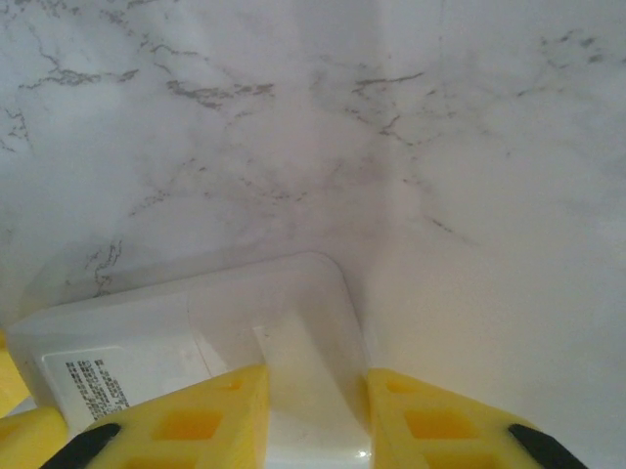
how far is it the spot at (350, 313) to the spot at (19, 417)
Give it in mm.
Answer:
Around 114 millimeters.
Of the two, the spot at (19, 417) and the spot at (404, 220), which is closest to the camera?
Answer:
Going with the spot at (404, 220).
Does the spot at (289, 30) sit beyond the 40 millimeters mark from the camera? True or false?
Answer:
true
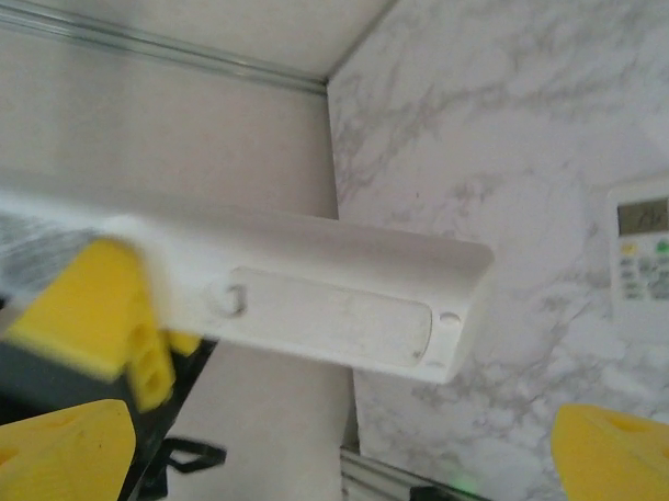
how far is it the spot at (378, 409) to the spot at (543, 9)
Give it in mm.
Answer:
Around 582 millimeters.
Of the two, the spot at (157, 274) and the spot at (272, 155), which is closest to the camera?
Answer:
Going with the spot at (157, 274).
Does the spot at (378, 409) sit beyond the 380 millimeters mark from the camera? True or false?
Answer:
true
